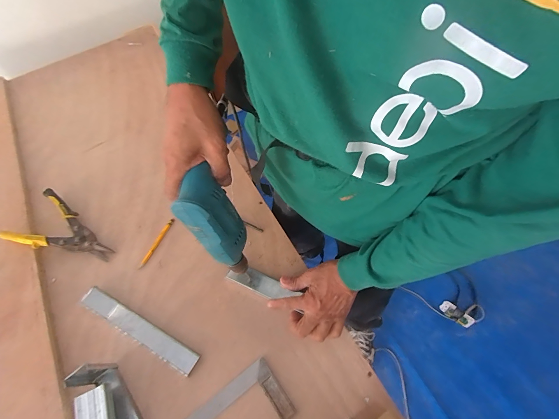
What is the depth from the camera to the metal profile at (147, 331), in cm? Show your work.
Opposite edges: (86, 292), (194, 367)
Real size across the line of sight ~ 24.5 cm
Size in the image = sqrt((194 - 86)**2 + (367 - 292)**2) = 131 px
Focal length ~ 290 px
Depth = focal length * real size / size in the image = 290 * 24.5 / 131 = 54.2 cm
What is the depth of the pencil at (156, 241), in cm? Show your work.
Opposite edges: (173, 218), (140, 268)
Real size across the line of sight ~ 12.8 cm
Size in the image = sqrt((173 - 140)**2 + (268 - 218)**2) = 60 px
Depth = focal length * real size / size in the image = 290 * 12.8 / 60 = 61.9 cm
